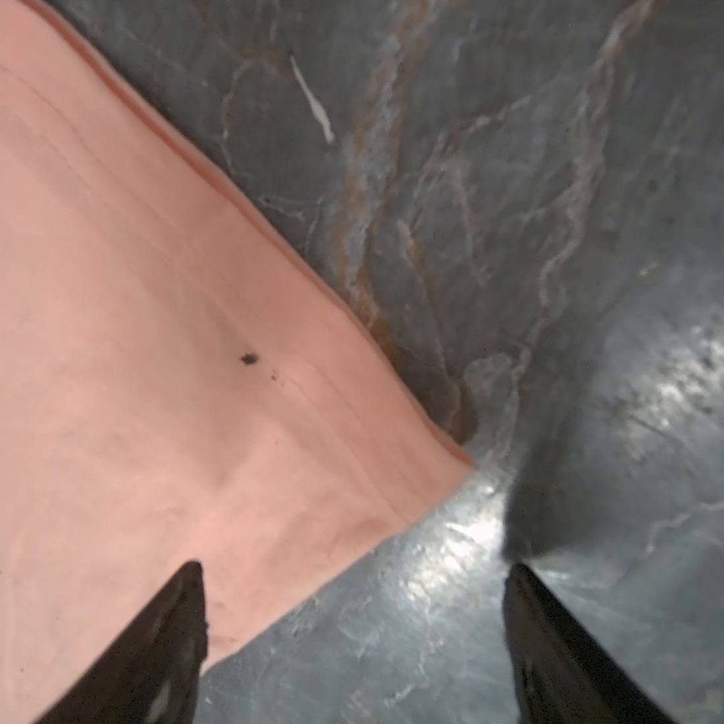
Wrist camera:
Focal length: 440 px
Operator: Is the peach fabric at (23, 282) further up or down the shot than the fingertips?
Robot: up
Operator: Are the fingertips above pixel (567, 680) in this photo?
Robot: yes
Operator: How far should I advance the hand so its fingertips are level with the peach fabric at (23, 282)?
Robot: 4.7cm
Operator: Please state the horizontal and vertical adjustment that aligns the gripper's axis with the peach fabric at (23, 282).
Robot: left: 8.4cm and up: 4.7cm
